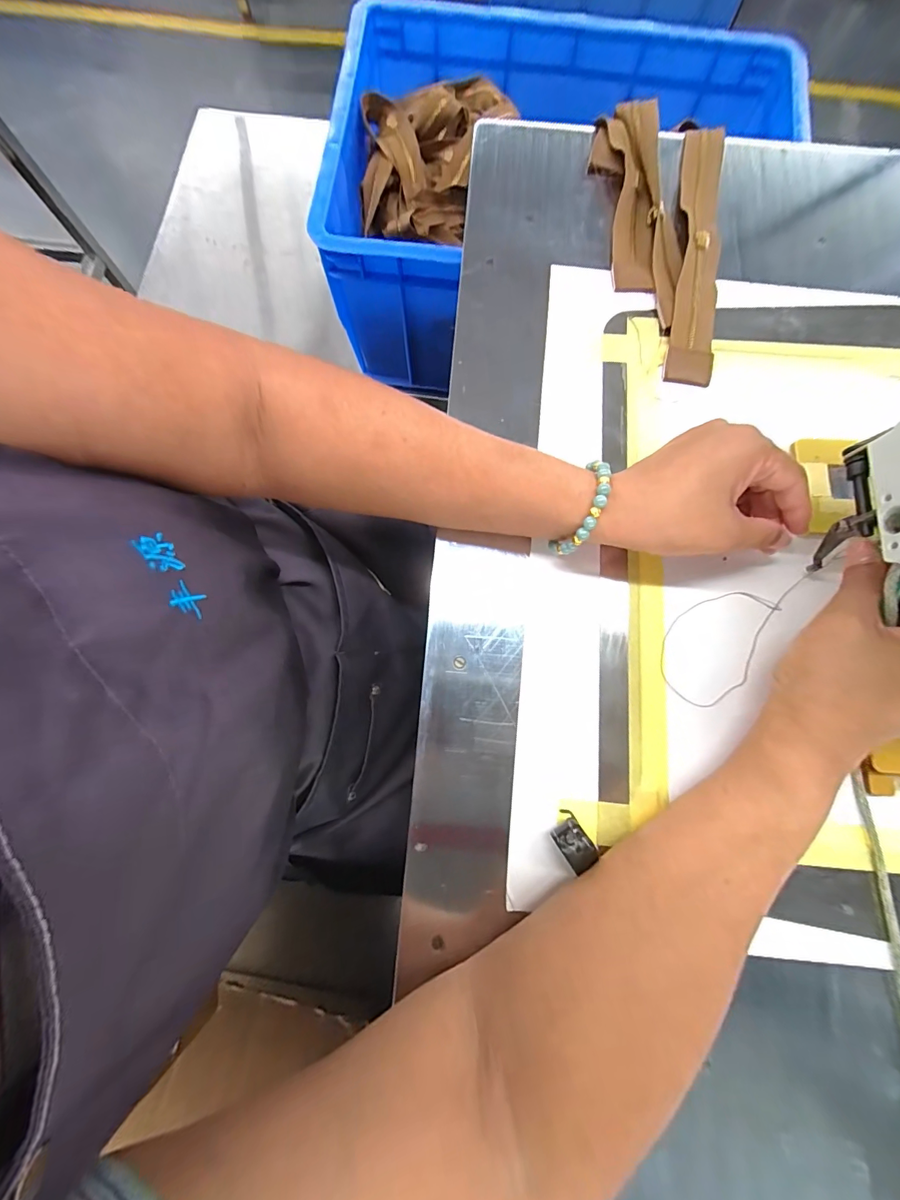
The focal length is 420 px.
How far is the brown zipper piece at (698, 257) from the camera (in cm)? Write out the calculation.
Edges: (706, 129), (686, 384)
Physical size ≈ 19.9 cm
Apparent size = √((706 − 686)² + (384 − 129)²) = 256 px
Depth = focal length × physical size ÷ apparent size = 420 × 19.9 ÷ 256 = 32.6 cm
